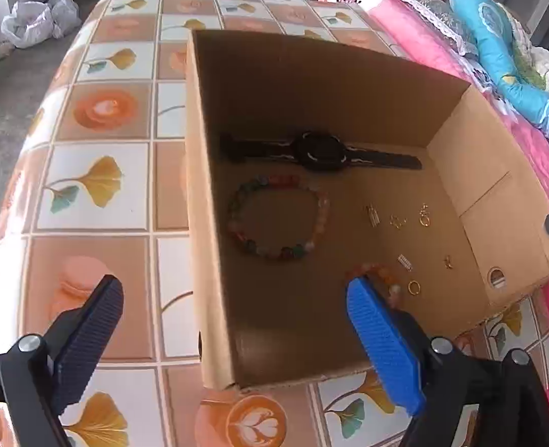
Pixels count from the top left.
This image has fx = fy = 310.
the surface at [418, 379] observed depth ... 6.6cm
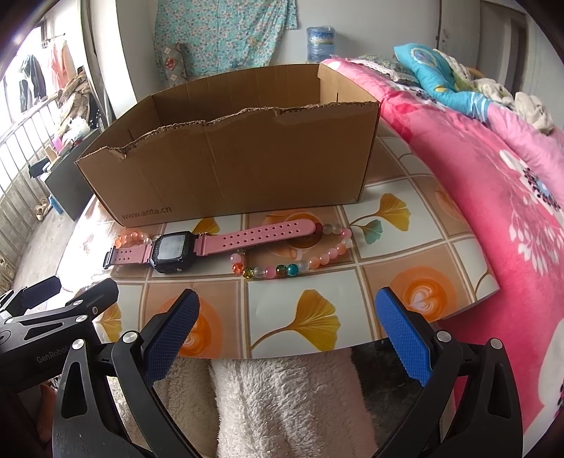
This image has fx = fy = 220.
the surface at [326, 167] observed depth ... 18.5cm
